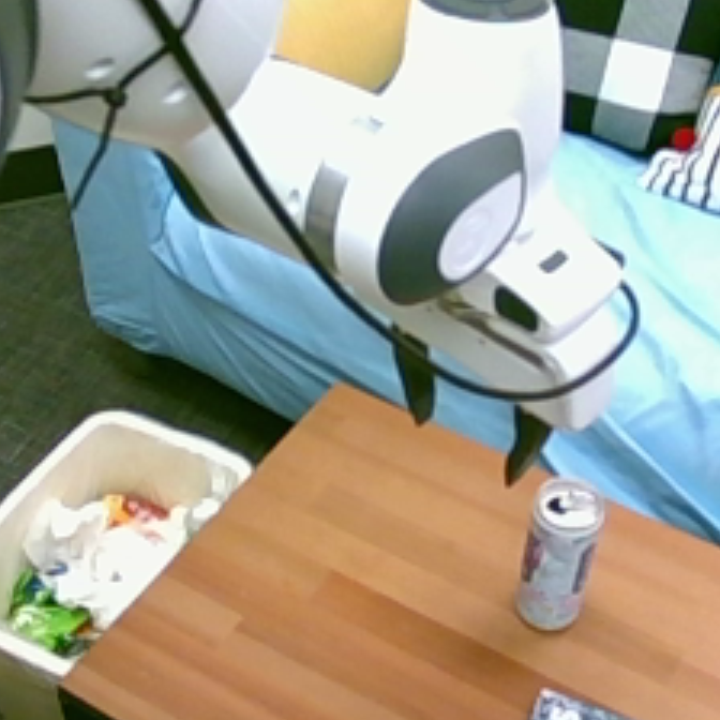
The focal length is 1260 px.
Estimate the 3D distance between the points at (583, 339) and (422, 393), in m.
0.190
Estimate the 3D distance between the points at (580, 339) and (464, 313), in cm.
9.1
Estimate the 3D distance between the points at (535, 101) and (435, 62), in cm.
6.2
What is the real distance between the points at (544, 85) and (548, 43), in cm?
2.1
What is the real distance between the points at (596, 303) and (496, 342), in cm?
8.0
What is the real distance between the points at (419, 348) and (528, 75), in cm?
26.2
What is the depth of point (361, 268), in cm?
63.4
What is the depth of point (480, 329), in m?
0.789
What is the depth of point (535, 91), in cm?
64.8
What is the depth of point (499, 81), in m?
0.630
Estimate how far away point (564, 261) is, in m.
0.723
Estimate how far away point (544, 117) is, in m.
0.664
